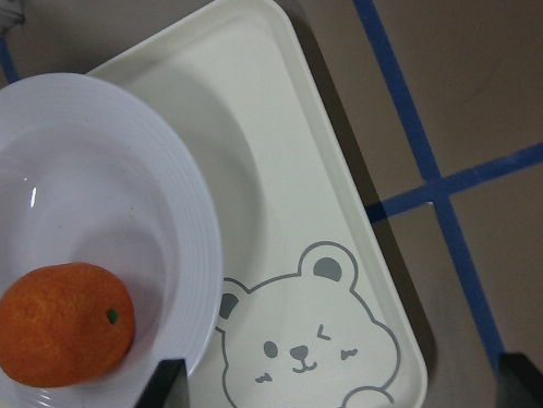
<question>What depth does the camera see the tray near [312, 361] at, in centimetres? Tell me briefly.</question>
<answer>Somewhere near 30.1 centimeters.</answer>
<question>how far away is the plate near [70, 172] from the camera in this shot
I need it in centimetres. Tell me briefly.</question>
<answer>Somewhere near 33.8 centimeters.</answer>
<question>In the direction the gripper is pointing, how far off is the orange, in centimetres? Tell me briefly.</question>
<answer>11.6 centimeters or so.</answer>
<question>what correction lines the end effector up with the plate? horizontal and vertical
I need it in centimetres. Tell me briefly.</question>
<answer>I'd say 16.6 centimeters to the left and 4.5 centimeters up.</answer>
<question>Left of the end effector or right of it, where's the orange? Tell me briefly.</question>
<answer>left</answer>
<question>Estimate how far the tray sits to the left or right of the gripper tips. I need it in centimetres. Tell me briefly.</question>
<answer>About 0.6 centimeters to the left, I think.</answer>
